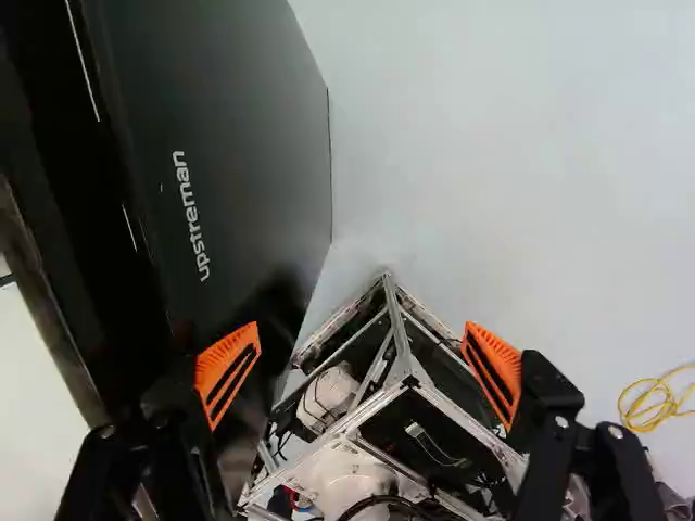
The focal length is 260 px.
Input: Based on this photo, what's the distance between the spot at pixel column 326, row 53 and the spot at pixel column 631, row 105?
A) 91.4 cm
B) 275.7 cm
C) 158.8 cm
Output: A
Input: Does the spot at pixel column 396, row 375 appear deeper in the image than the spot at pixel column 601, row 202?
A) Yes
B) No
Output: B
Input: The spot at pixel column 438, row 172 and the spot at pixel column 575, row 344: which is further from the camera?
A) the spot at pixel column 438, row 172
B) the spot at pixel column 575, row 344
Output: B
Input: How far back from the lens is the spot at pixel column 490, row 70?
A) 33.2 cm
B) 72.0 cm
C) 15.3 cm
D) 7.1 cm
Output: B
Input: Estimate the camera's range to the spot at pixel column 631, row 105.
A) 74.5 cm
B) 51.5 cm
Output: A
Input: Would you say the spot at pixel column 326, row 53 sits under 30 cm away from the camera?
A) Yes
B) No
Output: B
